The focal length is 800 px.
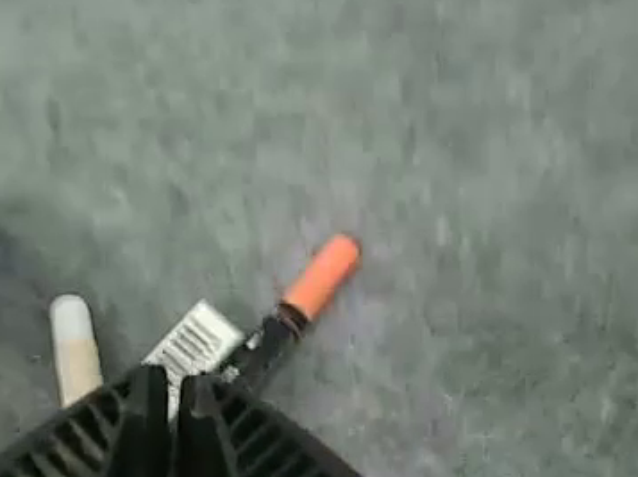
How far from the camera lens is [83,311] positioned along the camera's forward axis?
231mm

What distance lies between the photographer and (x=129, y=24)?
0.272 m

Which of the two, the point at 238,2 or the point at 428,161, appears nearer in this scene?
the point at 428,161

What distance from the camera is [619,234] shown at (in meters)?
0.231

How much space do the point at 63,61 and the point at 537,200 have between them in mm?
160

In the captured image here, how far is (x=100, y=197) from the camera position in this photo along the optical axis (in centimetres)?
25.0

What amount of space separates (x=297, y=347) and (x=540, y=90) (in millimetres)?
106

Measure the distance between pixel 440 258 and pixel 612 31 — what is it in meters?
0.088

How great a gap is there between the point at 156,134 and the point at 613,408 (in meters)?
0.154

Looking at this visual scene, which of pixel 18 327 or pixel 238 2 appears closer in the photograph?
pixel 18 327

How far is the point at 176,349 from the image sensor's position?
0.212m

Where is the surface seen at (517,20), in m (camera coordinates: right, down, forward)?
(0.061, -0.067, 0.259)

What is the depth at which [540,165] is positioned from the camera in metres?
0.241

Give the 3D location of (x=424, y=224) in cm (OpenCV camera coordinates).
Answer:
(3.0, -0.4, 23.7)

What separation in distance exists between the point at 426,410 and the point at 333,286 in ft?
0.137

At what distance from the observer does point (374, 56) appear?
0.259 meters

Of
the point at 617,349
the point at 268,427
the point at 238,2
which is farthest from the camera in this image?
the point at 238,2

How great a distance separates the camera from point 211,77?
262mm

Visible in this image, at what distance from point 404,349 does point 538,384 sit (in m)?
0.036

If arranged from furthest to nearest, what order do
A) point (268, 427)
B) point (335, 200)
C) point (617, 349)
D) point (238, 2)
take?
point (238, 2) → point (335, 200) → point (617, 349) → point (268, 427)

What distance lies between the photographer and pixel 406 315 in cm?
22.8

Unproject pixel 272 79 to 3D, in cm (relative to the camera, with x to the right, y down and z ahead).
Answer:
(-1.5, -5.1, 25.9)

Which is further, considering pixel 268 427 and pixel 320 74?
pixel 320 74
